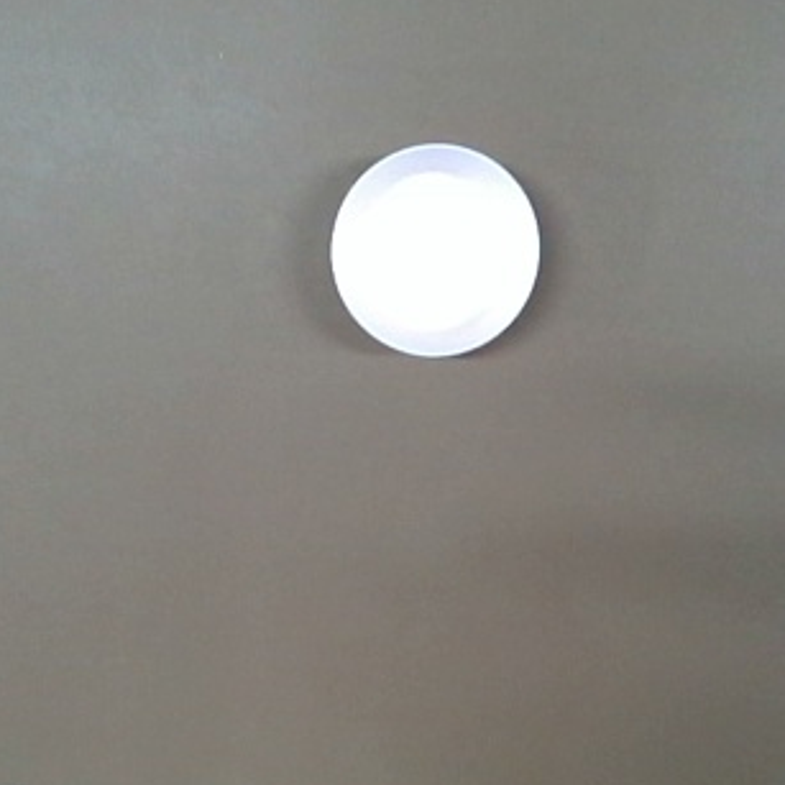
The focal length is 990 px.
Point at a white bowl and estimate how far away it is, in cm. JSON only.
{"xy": [438, 226], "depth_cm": 60.4}
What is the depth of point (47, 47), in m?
0.593
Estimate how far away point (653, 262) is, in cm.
61.1
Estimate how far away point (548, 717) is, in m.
0.687
